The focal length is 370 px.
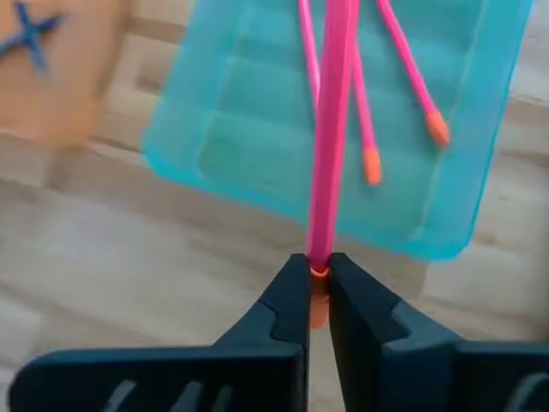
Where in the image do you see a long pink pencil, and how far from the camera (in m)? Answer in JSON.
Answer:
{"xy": [329, 126], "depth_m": 0.095}

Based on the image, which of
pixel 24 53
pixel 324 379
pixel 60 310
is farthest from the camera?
pixel 24 53

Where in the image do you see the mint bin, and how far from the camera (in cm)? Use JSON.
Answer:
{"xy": [256, 160], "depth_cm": 27.4}

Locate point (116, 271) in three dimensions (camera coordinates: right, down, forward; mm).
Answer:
(-115, 48, 274)

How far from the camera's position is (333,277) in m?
0.089

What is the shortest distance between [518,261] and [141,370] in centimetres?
28.1

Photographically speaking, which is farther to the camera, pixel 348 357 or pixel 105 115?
pixel 105 115

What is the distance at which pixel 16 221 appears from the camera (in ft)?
0.935

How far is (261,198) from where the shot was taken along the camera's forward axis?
270mm

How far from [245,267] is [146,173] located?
0.335 ft

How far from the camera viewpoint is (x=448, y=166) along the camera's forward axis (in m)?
0.260

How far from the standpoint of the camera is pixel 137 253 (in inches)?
10.78

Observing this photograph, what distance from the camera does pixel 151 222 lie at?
27.6 centimetres

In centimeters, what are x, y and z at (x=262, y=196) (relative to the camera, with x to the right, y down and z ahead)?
(-0.8, -0.7, 27.0)

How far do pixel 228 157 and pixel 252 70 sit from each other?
69 millimetres

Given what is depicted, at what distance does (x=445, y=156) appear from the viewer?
26.1 centimetres

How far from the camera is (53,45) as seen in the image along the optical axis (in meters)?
0.299

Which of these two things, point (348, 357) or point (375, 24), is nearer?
point (348, 357)

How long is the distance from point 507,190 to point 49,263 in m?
0.336
